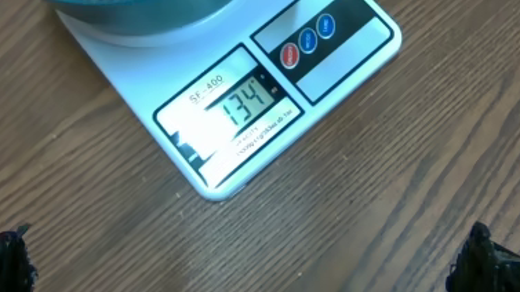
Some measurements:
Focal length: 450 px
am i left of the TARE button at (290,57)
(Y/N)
Y
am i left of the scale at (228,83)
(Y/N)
N
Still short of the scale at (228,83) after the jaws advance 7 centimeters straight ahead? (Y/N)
Y
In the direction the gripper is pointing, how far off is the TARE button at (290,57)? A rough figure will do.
7 inches
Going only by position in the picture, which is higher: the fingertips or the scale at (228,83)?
the scale at (228,83)
